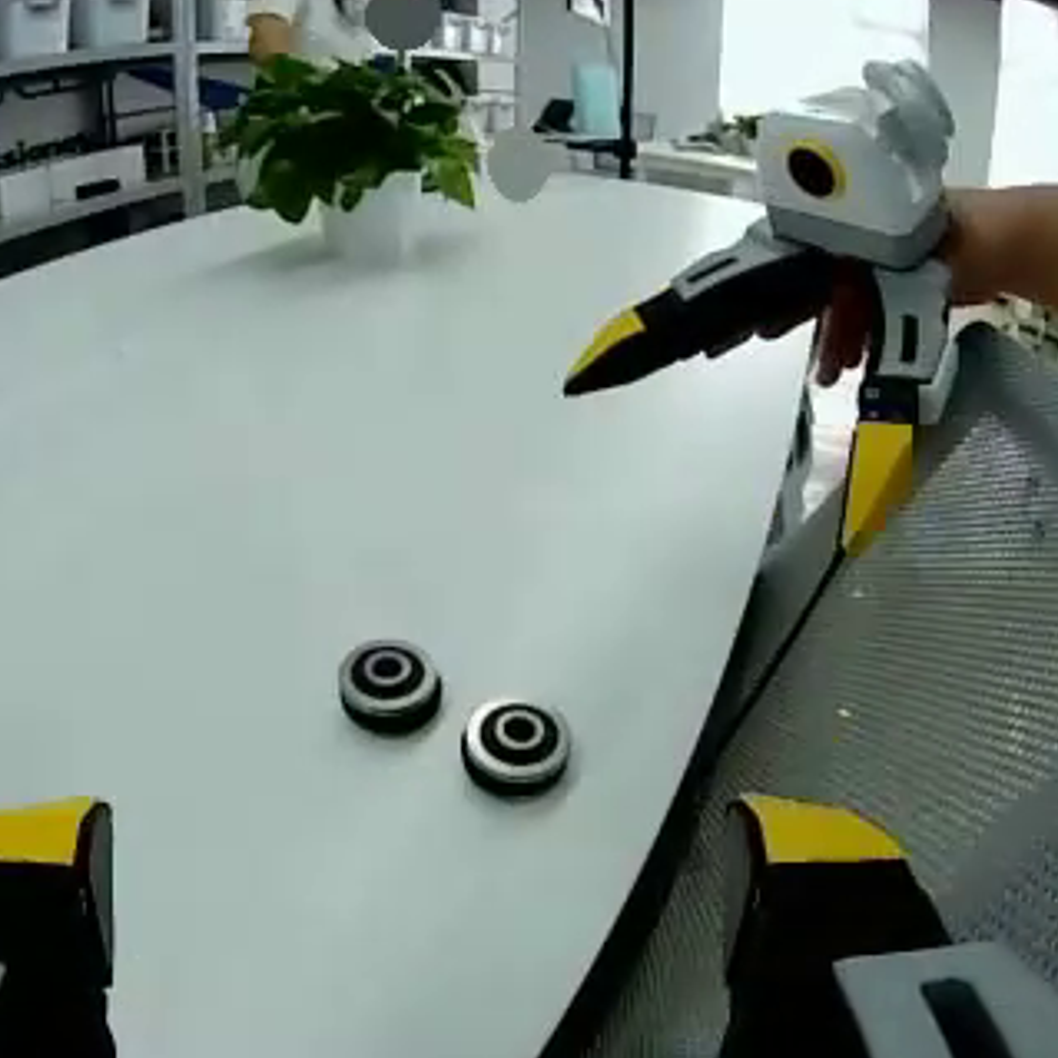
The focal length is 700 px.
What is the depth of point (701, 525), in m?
0.411
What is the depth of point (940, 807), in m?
0.160
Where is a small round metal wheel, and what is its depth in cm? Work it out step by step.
Pixel: (389, 684)
Edges: (339, 688), (439, 688)
Size in pixels = 439 - 339 = 100 px
True size: about 4.2 cm
Depth = focal length * true size / size in pixels = 700 * 4.2 / 100 = 29.4 cm
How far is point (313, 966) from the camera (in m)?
0.196
